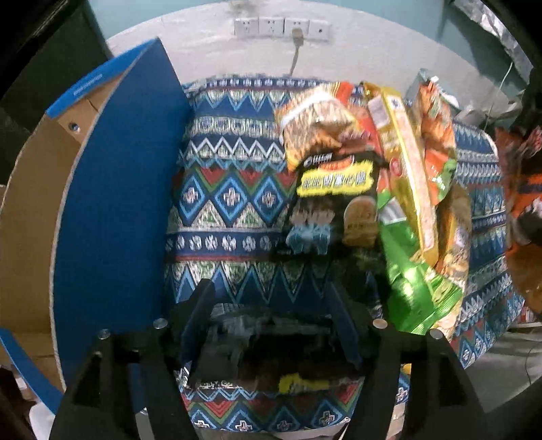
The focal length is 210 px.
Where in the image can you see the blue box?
(115,202)

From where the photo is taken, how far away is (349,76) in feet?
2.112

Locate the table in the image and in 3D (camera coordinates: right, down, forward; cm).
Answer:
(230, 202), at (-3.5, -2.3, 18.5)

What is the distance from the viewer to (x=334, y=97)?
165 millimetres

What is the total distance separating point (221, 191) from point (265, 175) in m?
0.046

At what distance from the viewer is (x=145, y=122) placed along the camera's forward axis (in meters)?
0.129

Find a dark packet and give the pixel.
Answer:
[267,342]

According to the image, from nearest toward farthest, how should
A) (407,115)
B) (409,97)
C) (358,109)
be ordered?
(407,115) < (358,109) < (409,97)

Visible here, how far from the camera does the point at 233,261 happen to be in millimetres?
172

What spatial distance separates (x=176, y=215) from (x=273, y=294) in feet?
0.365

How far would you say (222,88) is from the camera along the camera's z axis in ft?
0.724

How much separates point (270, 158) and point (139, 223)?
0.140 metres

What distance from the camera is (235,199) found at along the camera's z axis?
7.38 inches

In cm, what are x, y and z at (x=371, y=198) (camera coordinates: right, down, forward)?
(7.4, -2.1, 13.8)

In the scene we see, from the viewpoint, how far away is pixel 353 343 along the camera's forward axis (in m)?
0.069

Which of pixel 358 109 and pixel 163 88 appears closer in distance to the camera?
pixel 163 88

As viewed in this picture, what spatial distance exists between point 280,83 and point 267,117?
0.064 m

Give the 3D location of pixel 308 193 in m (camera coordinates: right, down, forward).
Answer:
(0.033, -0.030, 0.174)

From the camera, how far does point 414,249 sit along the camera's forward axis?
0.143 m
